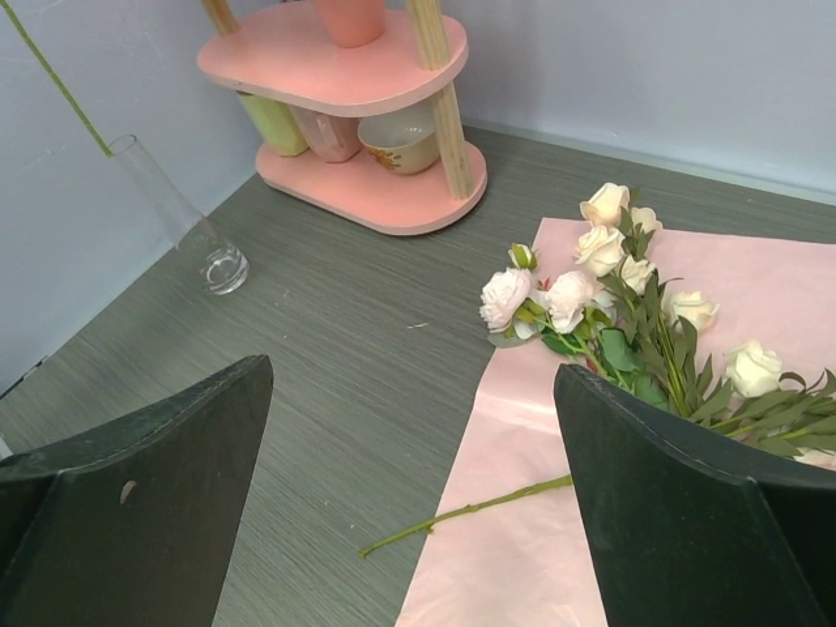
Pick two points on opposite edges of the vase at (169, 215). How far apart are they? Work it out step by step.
Actual size ≈ 20.9 cm
Edge pixels: (111, 151), (236, 288)
Size in pixels = √((236 - 111)² + (288 - 151)²) = 185 px
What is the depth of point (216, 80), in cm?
62.1
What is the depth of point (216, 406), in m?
0.11
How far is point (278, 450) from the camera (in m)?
0.51
